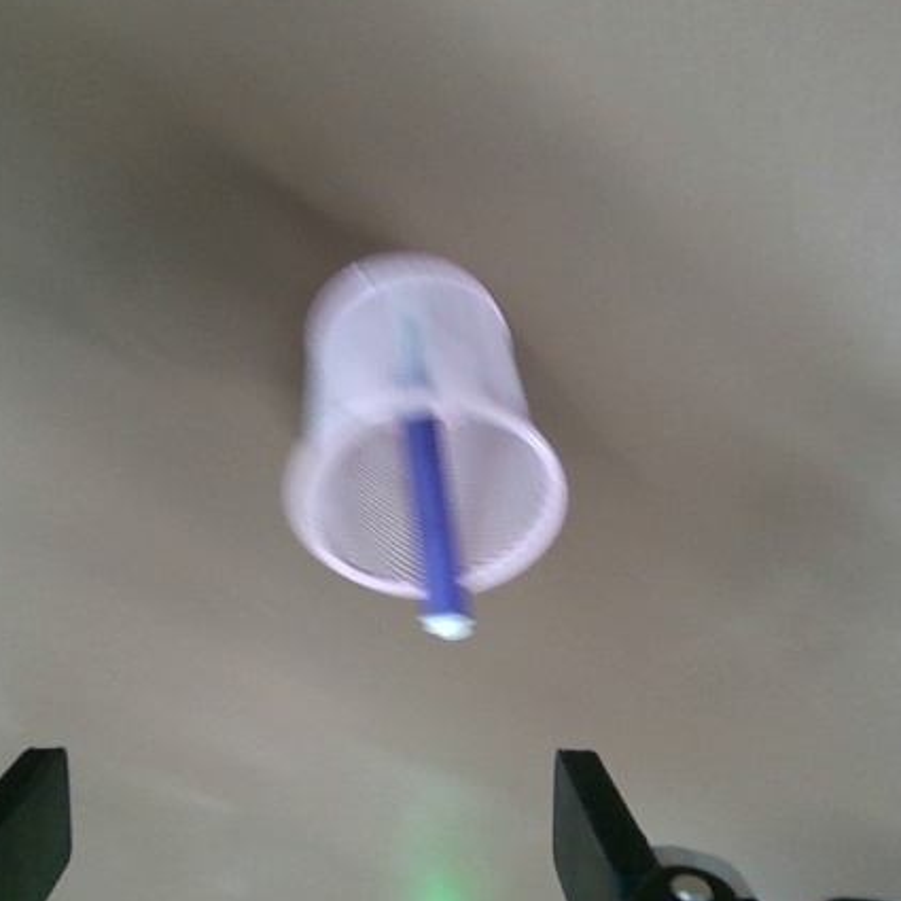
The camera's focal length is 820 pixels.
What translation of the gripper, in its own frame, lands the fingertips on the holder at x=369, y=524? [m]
0.012 metres right, then 0.023 metres up, then 0.154 metres forward.
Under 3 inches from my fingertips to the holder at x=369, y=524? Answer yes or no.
No.
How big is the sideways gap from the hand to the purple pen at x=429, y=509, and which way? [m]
0.035 metres right.
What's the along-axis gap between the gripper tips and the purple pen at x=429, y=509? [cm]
Around 15.5 centimetres.
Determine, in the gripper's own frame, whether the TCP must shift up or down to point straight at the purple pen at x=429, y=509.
Up.
